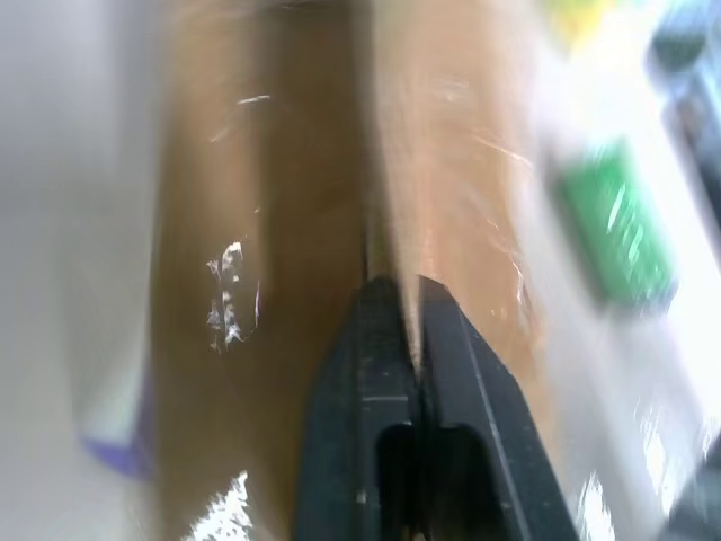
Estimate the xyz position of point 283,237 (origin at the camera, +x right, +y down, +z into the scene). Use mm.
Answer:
(-17, -8, 101)

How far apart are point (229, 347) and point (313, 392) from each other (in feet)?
0.111

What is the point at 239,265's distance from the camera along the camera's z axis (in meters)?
0.099

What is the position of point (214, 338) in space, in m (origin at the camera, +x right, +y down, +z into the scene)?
(-0.030, 0.014, 0.092)

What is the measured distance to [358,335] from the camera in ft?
0.219

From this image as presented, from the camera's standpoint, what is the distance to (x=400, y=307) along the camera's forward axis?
0.072m

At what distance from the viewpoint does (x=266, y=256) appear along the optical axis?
100mm

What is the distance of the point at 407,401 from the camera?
0.059 m

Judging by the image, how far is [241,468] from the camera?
0.248 feet

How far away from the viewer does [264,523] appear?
7.1 cm

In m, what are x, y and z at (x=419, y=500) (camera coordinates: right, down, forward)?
(0.008, 0.032, 0.062)

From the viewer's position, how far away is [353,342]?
6.6 centimetres

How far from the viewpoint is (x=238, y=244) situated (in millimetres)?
102

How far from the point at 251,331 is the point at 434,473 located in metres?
0.047
